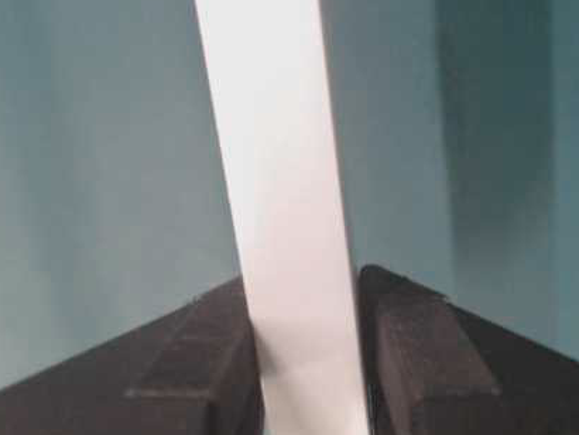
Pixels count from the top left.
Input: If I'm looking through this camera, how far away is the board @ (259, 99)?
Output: 10.9 cm.
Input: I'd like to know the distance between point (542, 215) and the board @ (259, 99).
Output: 20.0 cm.
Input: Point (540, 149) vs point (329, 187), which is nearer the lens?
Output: Point (329, 187).
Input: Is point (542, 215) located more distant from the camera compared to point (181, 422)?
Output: Yes.
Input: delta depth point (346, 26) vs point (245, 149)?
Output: 15.8 cm.
